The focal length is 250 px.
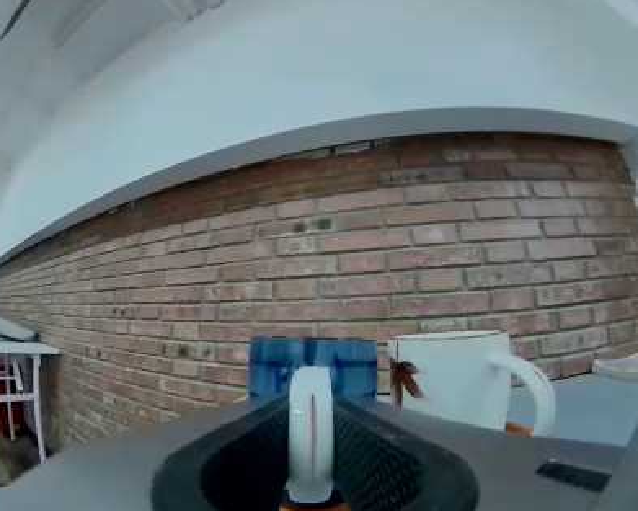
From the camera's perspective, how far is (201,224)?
2.498 feet

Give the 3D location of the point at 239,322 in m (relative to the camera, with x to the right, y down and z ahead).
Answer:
(-0.218, 0.182, 0.635)

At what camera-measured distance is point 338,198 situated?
2.206 ft

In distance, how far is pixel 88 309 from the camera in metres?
0.813

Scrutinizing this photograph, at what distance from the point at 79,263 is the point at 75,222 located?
222mm

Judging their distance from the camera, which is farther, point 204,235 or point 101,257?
point 101,257

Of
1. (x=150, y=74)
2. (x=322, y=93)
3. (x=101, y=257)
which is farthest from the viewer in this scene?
(x=150, y=74)

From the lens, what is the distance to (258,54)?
0.758m

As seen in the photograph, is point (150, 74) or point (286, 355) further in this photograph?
point (150, 74)

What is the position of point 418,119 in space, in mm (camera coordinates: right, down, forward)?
(252, -345, 573)

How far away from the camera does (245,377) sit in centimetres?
58.5

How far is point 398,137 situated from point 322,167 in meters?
0.242

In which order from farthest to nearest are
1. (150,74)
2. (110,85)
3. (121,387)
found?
(110,85), (150,74), (121,387)

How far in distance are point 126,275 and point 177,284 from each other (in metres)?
0.295

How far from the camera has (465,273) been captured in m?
0.543

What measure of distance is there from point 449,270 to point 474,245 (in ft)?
0.297

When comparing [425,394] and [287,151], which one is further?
[287,151]

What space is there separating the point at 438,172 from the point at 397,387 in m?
0.643

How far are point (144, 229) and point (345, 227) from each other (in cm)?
76.7

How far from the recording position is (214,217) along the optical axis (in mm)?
754

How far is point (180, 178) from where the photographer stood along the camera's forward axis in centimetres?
76.0

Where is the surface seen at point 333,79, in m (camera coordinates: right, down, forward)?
(0.046, -0.499, 0.628)

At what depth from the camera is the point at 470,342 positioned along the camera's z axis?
11.1 centimetres
